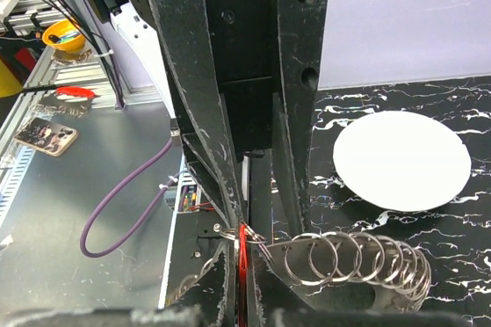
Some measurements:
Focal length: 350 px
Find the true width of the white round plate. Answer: 8.1 inches, roughly.
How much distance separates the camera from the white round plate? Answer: Around 23.0 inches.
